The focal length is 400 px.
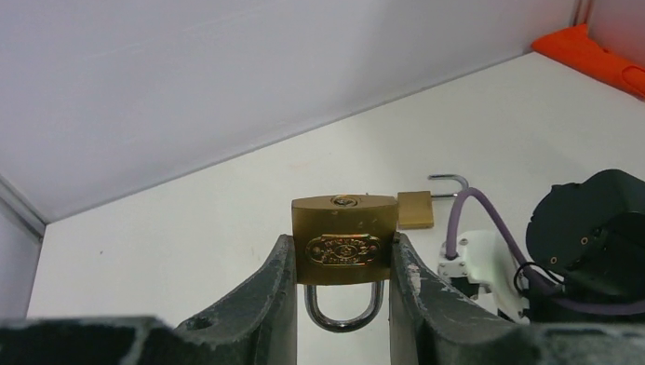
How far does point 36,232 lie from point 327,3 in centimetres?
65.1

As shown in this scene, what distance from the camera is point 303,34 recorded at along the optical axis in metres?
0.714

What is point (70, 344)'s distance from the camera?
0.034 m

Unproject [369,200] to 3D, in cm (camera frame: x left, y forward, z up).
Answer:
(-1.7, 14.1, -0.6)

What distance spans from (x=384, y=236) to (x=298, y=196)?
536 millimetres

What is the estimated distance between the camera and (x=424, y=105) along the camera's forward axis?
0.794 m

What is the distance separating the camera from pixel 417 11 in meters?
0.757

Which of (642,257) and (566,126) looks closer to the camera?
(642,257)

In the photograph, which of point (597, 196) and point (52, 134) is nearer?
point (597, 196)

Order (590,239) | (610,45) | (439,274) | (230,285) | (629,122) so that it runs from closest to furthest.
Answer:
1. (590,239)
2. (439,274)
3. (230,285)
4. (629,122)
5. (610,45)

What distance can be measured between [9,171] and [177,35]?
35.4 cm

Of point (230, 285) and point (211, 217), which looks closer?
point (230, 285)

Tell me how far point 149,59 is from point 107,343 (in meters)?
0.705

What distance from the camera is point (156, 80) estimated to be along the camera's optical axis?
2.231 ft

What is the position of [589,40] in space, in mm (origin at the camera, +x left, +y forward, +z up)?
(-598, 859, 318)

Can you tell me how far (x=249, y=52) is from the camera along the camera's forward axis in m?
0.701

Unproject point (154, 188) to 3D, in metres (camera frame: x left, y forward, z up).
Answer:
(0.307, 0.760, -0.012)

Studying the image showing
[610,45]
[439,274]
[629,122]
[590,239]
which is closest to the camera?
[590,239]

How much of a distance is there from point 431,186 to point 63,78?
0.583 m

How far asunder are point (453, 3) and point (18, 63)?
728mm

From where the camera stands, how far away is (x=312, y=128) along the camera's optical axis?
80.5cm

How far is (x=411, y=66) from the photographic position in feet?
2.701

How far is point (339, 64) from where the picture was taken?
0.769 metres
